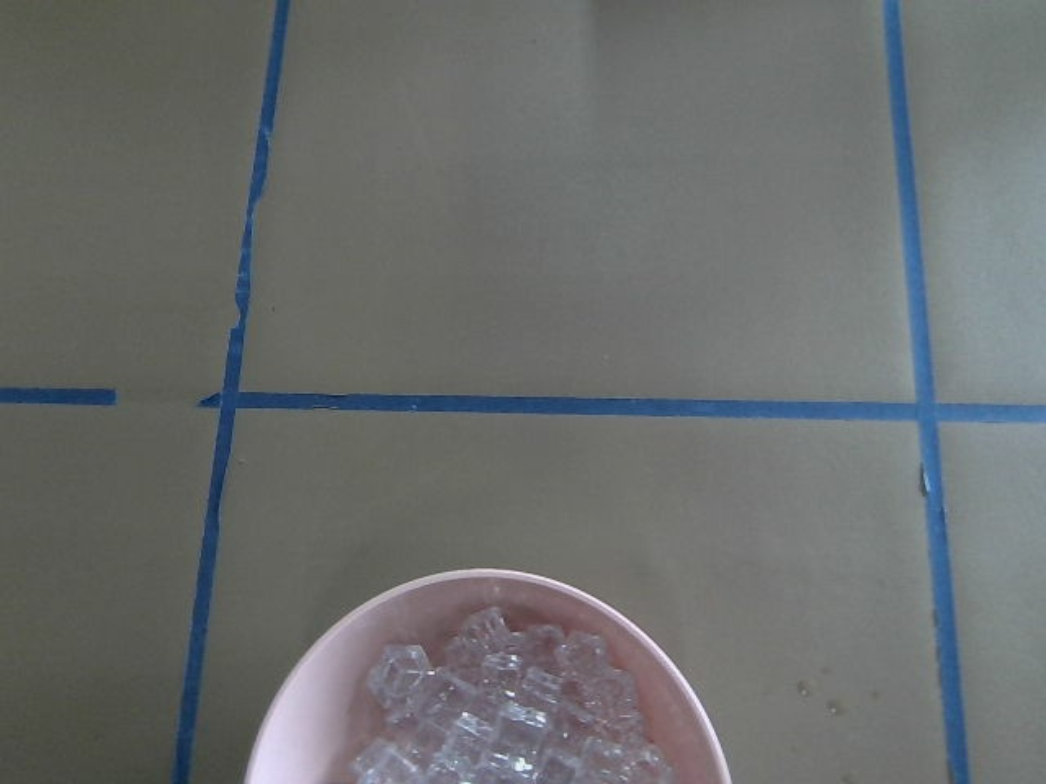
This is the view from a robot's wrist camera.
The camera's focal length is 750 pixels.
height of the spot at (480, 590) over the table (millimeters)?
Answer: ~61mm
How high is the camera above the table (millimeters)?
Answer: ~432mm
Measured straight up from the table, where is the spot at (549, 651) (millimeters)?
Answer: ~34mm
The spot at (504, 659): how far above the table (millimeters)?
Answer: ~35mm
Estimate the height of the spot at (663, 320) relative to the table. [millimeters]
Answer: ~0mm
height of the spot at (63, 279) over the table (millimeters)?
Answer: ~0mm
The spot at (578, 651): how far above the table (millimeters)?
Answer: ~40mm
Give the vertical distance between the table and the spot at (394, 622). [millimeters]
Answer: ~58mm
